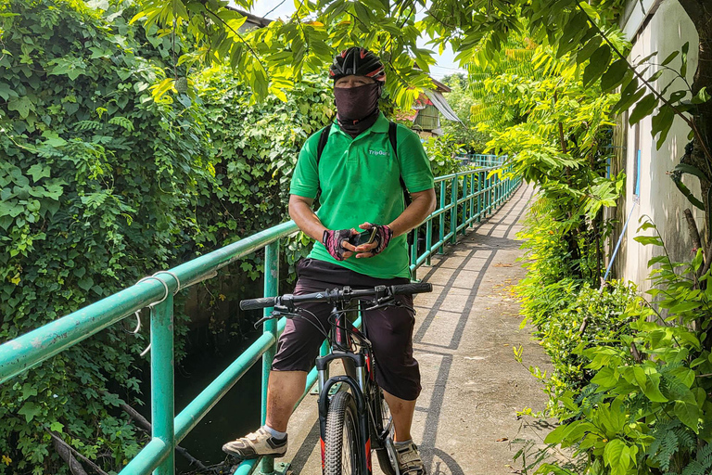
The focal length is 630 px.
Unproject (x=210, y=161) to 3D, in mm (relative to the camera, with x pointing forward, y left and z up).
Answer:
(8633, 1991, 1037)

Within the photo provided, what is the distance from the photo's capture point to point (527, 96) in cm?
600

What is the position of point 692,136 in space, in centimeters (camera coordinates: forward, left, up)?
(223, -119, 36)

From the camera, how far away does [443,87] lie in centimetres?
4088

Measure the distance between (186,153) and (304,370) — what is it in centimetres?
574

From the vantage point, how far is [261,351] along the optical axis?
9.45 feet

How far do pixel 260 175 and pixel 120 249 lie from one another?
294 centimetres

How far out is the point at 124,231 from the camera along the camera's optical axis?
684 centimetres

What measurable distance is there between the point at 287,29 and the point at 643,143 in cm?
232

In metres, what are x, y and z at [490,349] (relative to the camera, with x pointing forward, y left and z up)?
(5.30, -1.14, -0.94)

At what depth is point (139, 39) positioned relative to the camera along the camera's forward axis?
28.0 ft

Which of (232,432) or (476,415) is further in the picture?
(232,432)

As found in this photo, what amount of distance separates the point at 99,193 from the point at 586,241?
469cm

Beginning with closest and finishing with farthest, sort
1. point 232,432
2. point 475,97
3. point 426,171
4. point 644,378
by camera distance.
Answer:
point 644,378 < point 426,171 < point 232,432 < point 475,97

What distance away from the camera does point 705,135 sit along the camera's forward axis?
2.20 meters

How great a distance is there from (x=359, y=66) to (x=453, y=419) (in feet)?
7.78

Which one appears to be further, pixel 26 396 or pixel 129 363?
pixel 129 363

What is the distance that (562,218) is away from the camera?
19.1 ft

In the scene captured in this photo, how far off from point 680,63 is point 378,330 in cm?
180

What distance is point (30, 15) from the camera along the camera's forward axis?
623 cm

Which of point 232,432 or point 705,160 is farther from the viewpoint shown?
point 232,432

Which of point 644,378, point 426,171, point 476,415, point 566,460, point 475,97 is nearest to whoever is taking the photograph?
point 644,378

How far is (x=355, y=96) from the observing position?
2557 millimetres
